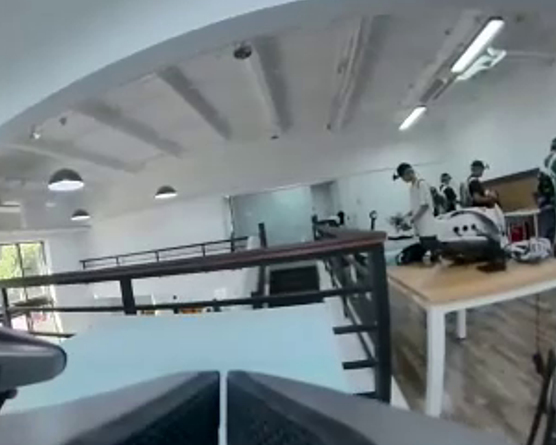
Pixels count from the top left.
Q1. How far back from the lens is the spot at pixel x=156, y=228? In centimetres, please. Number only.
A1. 635

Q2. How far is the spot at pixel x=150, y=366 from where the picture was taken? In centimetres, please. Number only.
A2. 65

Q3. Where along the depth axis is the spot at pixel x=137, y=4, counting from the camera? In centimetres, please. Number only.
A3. 131

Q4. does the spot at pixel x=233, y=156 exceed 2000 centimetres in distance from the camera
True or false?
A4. false

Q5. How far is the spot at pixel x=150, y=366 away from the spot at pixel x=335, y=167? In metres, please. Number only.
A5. 6.22

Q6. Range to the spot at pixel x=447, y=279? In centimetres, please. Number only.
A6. 122

